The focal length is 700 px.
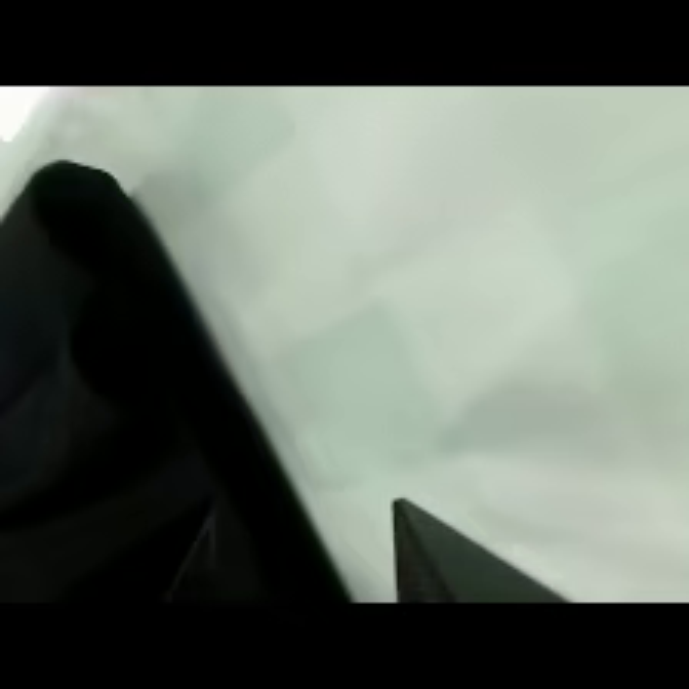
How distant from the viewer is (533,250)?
0.151 m

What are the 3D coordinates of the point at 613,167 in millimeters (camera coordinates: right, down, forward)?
(61, -42, 136)

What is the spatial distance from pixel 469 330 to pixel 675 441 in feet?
0.162

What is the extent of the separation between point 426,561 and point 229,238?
0.344ft

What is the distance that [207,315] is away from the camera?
220 mm

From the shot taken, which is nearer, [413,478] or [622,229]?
[622,229]

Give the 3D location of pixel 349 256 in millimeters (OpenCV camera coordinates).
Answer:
(13, -32, 180)

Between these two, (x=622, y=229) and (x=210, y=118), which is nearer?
(x=622, y=229)

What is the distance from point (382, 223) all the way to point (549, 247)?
41 millimetres

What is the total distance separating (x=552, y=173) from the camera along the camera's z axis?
0.470 ft

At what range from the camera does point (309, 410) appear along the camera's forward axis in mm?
208

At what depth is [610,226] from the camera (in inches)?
5.51

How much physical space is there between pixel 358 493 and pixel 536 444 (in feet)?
0.194

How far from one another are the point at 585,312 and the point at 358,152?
6.4 cm

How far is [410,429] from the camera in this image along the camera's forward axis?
0.615 ft

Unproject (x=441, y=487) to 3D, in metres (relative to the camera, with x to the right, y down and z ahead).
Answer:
(0.038, 0.028, 0.188)

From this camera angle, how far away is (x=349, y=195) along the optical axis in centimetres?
17.4

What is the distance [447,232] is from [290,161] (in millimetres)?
47

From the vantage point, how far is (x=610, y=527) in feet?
0.532

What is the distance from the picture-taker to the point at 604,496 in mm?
161
